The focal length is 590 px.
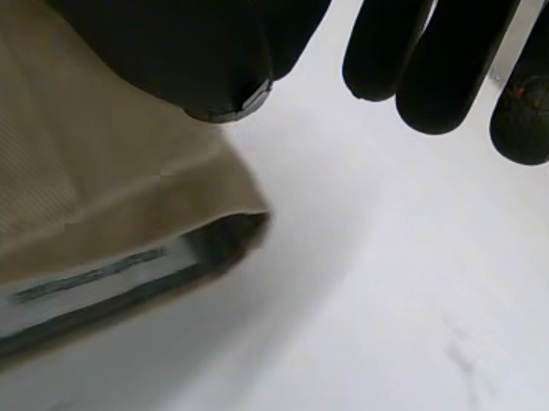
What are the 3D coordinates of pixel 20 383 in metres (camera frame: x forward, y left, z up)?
(0.179, 0.070, -0.049)

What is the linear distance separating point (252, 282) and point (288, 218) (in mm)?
45

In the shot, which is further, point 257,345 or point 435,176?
point 435,176

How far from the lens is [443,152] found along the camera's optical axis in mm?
421

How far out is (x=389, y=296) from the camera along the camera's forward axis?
0.969 ft

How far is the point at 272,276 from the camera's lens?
0.841 ft

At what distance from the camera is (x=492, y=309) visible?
1.141 ft

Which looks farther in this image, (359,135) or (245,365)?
(359,135)

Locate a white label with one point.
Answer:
(83, 278)

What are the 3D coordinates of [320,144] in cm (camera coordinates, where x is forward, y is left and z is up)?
(32.9, -2.6, 3.4)

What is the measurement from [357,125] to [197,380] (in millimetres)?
203

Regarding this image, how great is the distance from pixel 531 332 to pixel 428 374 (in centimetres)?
11.8

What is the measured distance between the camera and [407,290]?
0.307 m

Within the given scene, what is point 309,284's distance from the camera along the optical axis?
10.52 inches

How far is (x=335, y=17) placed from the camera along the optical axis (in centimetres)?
42.8

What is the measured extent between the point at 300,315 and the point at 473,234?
177 millimetres

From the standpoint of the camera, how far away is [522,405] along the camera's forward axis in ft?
1.030

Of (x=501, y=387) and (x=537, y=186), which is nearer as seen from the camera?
(x=501, y=387)
